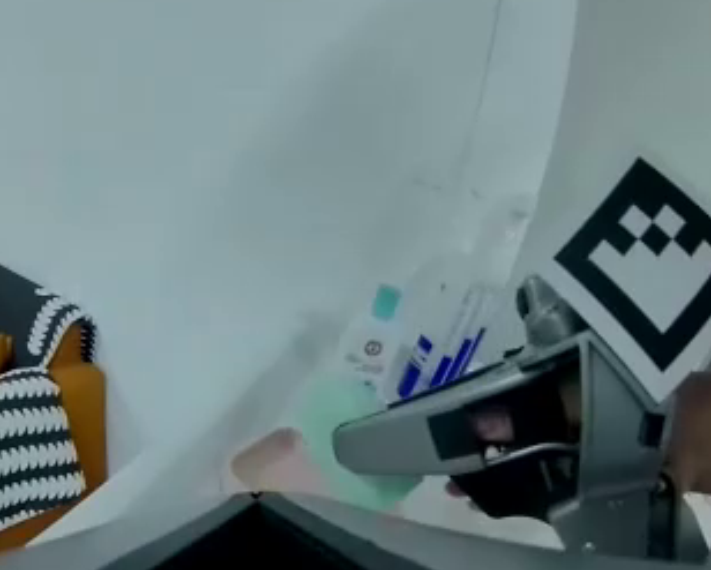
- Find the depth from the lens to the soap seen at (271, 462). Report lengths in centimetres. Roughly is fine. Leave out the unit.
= 23
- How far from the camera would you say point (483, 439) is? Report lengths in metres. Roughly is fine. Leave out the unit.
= 0.13
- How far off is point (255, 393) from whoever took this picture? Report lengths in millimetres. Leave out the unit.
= 292
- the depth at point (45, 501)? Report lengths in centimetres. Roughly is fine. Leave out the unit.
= 38
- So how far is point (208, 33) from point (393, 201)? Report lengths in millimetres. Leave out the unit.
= 374
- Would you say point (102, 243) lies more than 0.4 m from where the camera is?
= Yes
